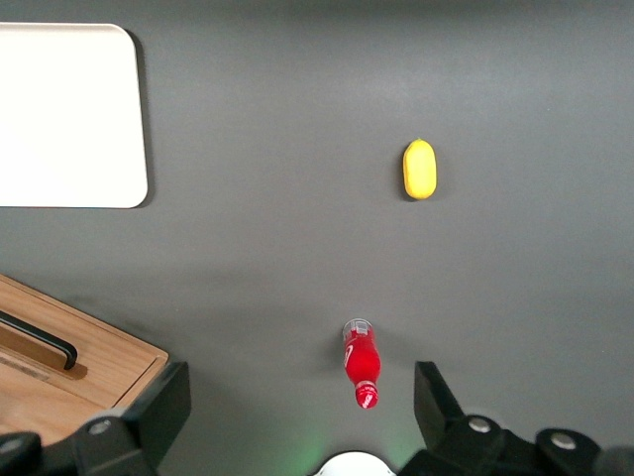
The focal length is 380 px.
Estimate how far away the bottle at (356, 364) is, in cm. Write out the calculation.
True size ≈ 5.0 cm
Edge pixels: (344, 365), (379, 363)
Apparent size = sqrt((379 - 344)^2 + (365 - 363)^2) = 35 px
Depth = focal length * true size / apparent size = 380 * 5.0 / 35 = 54.3 cm
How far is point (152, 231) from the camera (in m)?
0.613
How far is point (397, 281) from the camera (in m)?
0.633
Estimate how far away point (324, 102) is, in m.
0.572
